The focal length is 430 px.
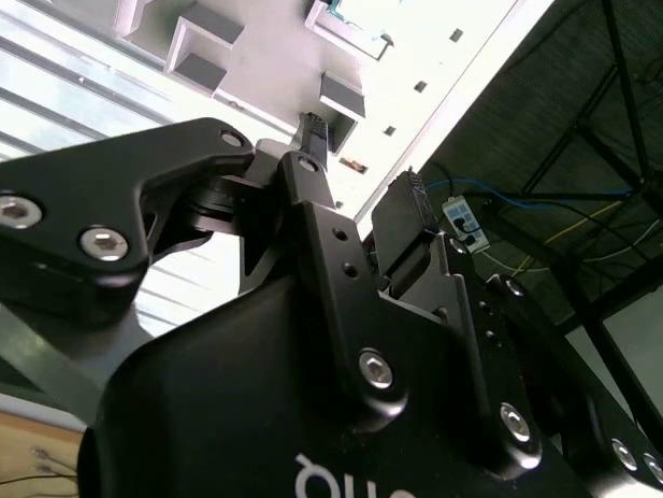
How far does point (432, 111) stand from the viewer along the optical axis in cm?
32.2

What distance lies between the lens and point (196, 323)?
6.9 cm

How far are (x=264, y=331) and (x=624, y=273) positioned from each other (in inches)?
71.09

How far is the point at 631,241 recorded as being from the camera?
1448 millimetres

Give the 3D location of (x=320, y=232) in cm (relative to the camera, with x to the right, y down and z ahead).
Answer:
(-0.2, -0.3, 9.1)

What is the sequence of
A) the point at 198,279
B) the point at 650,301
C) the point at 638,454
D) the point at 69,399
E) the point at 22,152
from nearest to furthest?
the point at 69,399 → the point at 638,454 → the point at 22,152 → the point at 198,279 → the point at 650,301

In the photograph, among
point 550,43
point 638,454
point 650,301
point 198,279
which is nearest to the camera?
point 638,454

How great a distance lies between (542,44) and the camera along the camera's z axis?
3.464 feet

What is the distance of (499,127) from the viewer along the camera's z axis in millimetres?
1199

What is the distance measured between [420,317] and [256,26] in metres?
0.252

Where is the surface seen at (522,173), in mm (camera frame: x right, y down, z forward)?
(578, -227, 1289)

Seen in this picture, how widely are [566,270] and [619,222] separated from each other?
0.753 feet

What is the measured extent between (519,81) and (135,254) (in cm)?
125.2

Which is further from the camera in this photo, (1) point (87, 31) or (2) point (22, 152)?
(2) point (22, 152)

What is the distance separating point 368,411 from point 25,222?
0.191 ft

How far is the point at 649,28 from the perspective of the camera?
103.1 centimetres

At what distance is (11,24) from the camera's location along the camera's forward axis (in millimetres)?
285

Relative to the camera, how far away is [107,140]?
8.5 centimetres

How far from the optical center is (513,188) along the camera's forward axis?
1.323 metres

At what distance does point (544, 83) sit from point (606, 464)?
1.242m

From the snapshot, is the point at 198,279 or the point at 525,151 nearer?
the point at 198,279

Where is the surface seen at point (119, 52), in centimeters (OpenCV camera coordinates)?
(-15.0, -14.0, 29.6)

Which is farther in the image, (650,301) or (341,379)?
(650,301)
